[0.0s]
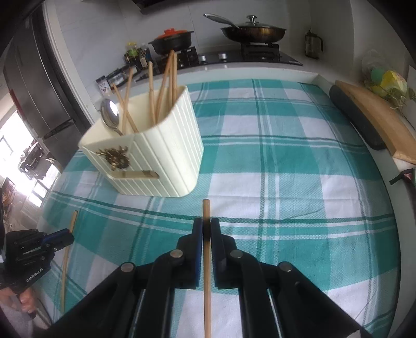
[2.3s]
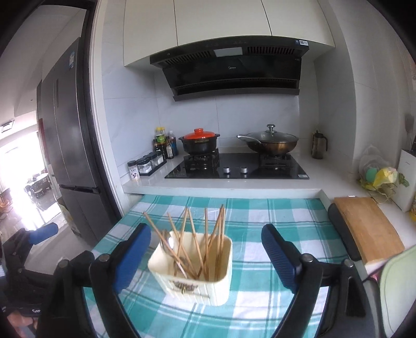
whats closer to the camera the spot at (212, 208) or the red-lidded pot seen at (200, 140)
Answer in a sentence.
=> It's the spot at (212, 208).
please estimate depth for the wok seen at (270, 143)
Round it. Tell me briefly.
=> Roughly 72 cm from the viewpoint.
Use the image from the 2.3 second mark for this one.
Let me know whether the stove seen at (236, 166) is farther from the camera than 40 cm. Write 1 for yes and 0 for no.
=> 1
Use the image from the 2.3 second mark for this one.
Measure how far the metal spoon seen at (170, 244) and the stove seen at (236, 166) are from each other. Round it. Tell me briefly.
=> Just about 64 cm.
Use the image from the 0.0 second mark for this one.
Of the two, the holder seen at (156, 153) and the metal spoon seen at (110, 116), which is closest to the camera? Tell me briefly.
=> Going with the holder.
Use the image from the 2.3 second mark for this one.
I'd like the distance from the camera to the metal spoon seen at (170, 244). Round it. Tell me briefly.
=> 36 cm, roughly.
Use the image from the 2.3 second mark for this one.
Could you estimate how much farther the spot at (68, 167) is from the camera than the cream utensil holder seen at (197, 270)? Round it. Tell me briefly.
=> Roughly 53 cm.
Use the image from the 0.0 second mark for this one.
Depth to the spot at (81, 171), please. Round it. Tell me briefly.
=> Roughly 36 cm.
